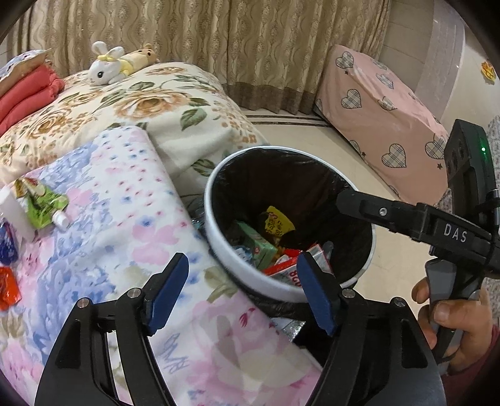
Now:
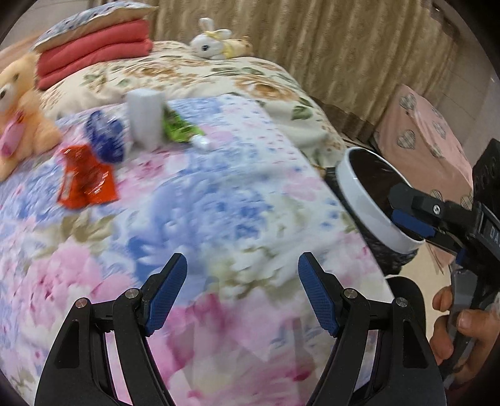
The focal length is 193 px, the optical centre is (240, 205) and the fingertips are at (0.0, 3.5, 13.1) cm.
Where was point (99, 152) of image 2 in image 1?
[0, 258]
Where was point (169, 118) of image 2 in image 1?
[34, 202]
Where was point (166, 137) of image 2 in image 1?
[33, 226]
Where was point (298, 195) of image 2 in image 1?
[147, 260]
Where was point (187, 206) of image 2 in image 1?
[54, 300]
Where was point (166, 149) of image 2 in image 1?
[40, 235]
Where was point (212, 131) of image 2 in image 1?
[75, 195]
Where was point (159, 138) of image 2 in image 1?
[30, 228]
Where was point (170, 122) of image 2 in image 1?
[37, 205]
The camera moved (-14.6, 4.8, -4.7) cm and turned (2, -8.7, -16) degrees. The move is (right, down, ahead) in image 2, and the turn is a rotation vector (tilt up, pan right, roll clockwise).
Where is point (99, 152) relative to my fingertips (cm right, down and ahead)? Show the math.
Match in image 1: (0, 258)
Lens distortion: noticeable, but triangulation still works here
With the camera's turn undone = (0, 258) rotated by (-2, 8.7, 16) degrees = (57, 202)
Parallax in y = 202 - 152 = 50 px
Pixels from centre = 202 - 205 = -3 px
Depth = (focal length * move down - pixels from centre * move ahead) / parallax = (193 * 4.8 - (-3) * (-4.7)) / 50 = (926.4 - 14.1) / 50 = 912.3 / 50 = 18.2 cm
Right of the camera ≈ -17.0 cm
Down from the camera ≈ -6.4 cm
From the fingertips = (right, down, depth) - fingertips = (-17.0, -6.4, 18.2) - (0.0, 3.5, 13.1) = (-17.0, -9.9, 5.1) cm
Between the fingers? no
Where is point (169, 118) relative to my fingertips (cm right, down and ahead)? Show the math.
Match in image 1: (34, 202)
Lens distortion: too large to triangulate
Estimated depth ≈ 23.2 cm
Right of the camera ≈ -9.7 cm
Down from the camera ≈ -11.9 cm
From the fingertips = (right, down, depth) - fingertips = (-9.7, -11.9, 23.2) - (0.0, 3.5, 13.1) = (-9.7, -15.4, 10.1) cm
Between the fingers? no
